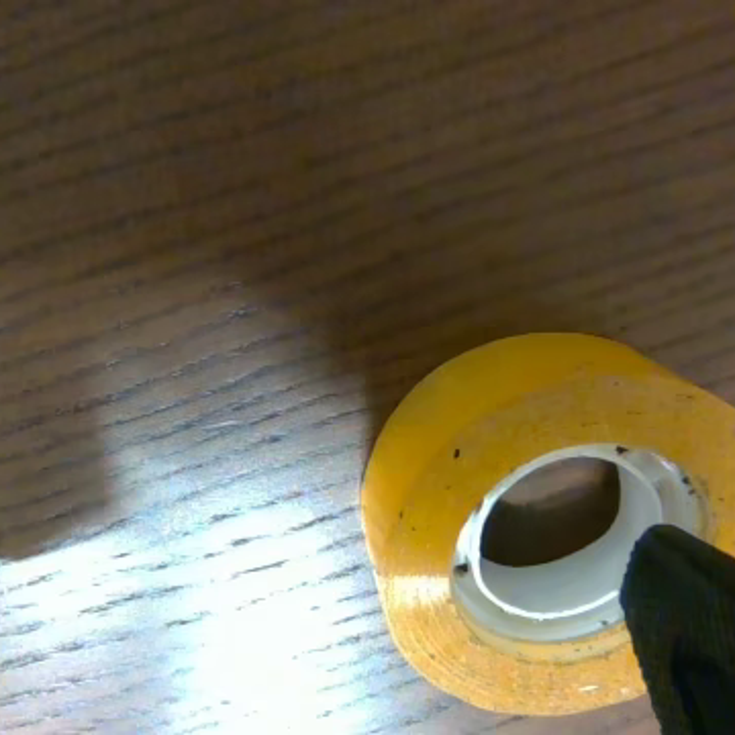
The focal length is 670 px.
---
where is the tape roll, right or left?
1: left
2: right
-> 2
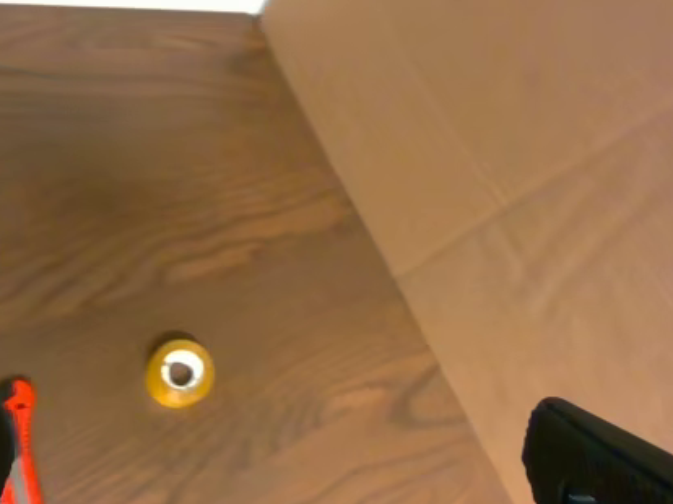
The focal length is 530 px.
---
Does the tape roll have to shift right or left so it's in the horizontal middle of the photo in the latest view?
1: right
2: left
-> 1
